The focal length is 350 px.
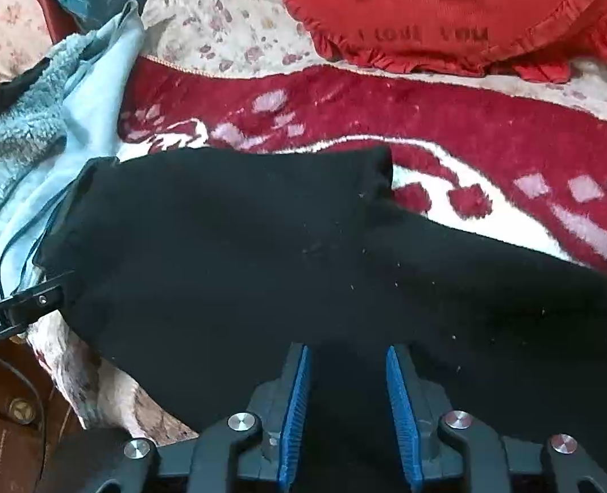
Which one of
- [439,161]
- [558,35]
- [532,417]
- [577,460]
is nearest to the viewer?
[577,460]

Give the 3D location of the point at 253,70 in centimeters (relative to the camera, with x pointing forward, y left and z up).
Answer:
(46.8, 7.8, 26.0)

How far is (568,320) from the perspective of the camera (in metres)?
0.091

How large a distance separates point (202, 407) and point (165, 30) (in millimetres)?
651

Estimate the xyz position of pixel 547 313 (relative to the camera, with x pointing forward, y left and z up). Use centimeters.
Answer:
(9.5, -8.1, -2.2)

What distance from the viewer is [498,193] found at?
153mm

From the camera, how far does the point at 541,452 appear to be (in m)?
0.057

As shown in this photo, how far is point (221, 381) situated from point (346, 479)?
0.221ft

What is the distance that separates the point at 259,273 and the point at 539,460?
5.12 inches

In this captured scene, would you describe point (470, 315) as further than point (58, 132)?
No

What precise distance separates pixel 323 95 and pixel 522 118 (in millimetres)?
155

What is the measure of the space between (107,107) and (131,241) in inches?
12.97

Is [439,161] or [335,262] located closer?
[335,262]

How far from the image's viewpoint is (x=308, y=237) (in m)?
0.152

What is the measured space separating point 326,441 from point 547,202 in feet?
0.479

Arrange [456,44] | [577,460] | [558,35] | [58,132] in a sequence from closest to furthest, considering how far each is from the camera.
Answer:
[577,460] < [558,35] < [456,44] < [58,132]

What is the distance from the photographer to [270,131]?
0.846 feet

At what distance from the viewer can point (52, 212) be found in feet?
1.235

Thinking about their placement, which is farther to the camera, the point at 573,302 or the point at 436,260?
the point at 436,260

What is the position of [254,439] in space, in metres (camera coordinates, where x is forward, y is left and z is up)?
(0.073, 0.013, -0.045)

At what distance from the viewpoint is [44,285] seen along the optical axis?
174 mm

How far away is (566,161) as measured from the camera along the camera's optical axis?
0.148 meters

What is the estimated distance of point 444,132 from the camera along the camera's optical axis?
19.1cm
